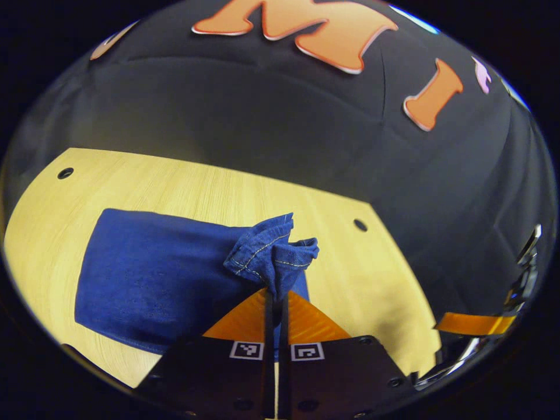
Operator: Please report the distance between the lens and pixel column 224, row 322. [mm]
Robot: Approx. 87 millimetres.
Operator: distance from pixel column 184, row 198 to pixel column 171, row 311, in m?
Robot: Approx. 0.276 metres.
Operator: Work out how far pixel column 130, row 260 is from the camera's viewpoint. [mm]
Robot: Approx. 186 millimetres.
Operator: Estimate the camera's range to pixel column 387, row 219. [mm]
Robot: Approx. 774 millimetres.
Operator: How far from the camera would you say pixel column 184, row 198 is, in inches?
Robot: Approx. 14.4 inches.
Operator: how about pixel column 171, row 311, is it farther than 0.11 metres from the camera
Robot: Yep.
